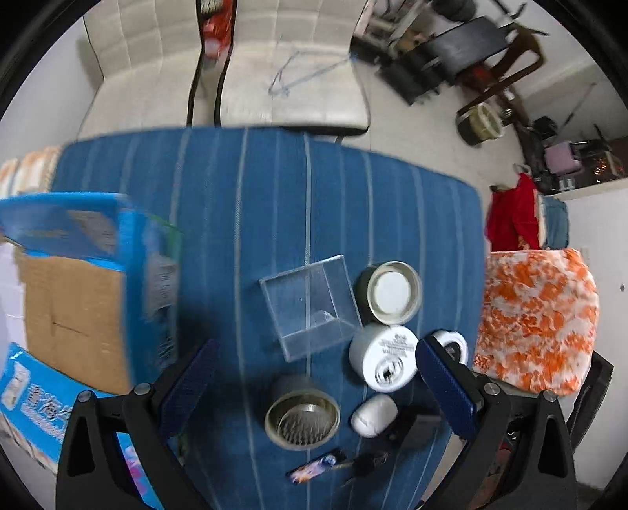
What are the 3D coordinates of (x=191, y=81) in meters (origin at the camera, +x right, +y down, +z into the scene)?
(-0.347, -0.518, 0.456)

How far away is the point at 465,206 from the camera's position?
0.272 metres

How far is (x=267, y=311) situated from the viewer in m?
0.209

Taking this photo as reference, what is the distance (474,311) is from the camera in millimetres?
275

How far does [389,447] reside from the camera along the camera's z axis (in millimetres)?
243

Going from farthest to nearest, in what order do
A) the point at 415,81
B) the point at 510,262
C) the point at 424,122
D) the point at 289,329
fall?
the point at 424,122 → the point at 415,81 → the point at 510,262 → the point at 289,329

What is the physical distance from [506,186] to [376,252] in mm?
1873

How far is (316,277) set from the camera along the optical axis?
0.723 ft

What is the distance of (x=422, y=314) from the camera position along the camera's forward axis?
0.823 ft

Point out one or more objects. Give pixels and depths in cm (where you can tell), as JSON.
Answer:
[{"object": "carton", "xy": [75, 318]}, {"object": "worktop", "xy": [275, 204], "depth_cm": 21.1}]

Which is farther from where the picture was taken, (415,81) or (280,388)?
(415,81)

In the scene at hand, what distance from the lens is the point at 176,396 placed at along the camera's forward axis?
0.231 feet

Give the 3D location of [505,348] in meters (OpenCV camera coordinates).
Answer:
(0.555, 0.239, 0.509)

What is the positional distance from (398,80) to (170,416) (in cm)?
158.4

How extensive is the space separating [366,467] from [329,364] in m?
0.181

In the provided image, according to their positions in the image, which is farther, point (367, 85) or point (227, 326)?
point (367, 85)

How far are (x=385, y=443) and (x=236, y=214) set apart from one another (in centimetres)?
32.3

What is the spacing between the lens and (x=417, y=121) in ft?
3.732
